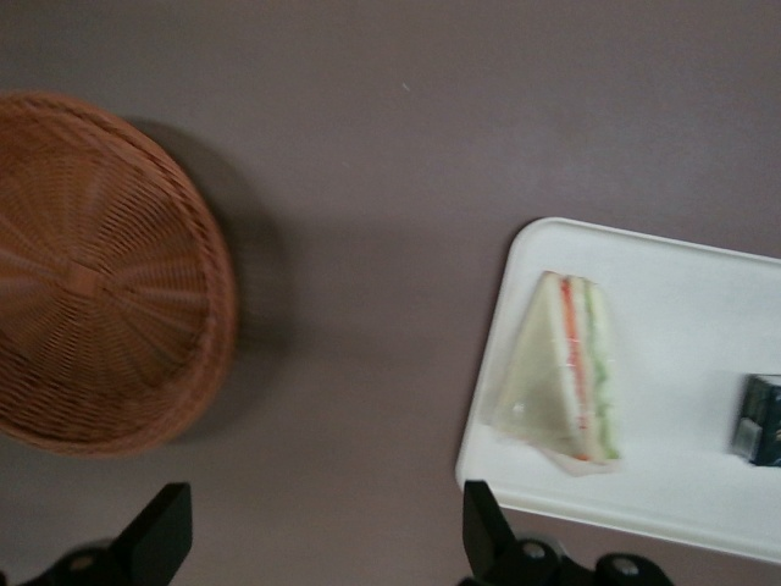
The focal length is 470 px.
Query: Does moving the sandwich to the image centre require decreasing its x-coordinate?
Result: yes
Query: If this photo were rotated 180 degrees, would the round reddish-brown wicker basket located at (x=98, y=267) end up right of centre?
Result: yes
